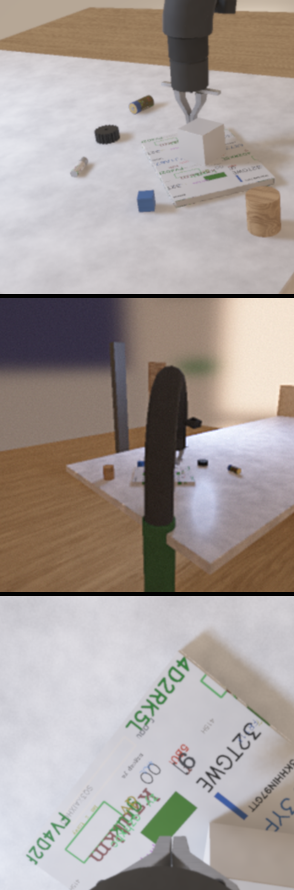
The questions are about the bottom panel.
Prompt: How far off is the cube seen at (269, 872) from whoever took this picture in centimetres? Leave out the unit.
Response: 16.9

Prompt: Using depth, how far is the cube seen at (269, 872) from the spot at (52, 743) in centimetres? Leave out the unit.
Response: 14.2

Prompt: Distance of the spot at (97, 778) from the lens in centimetres? Leave out the unit.
Response: 21.9

Prompt: Say the depth of the spot at (224, 652). (in centimetres) Leave out the unit.
Response: 20.3

Prompt: How far from the camera would you say the spot at (248, 638) is in centimetres? Leave out the unit.
Response: 19.9

Prompt: The spot at (224, 652) from the spot at (97, 778), distance in centimetres? Leave out the unit.
Response: 10.1

Prompt: The spot at (248, 744) — depth in centimetres? Leave out the unit.
Response: 20.1

Prompt: Checking: how far is the spot at (141, 609) from my camera right now in centimetres? Leave out the unit.
Response: 20.4

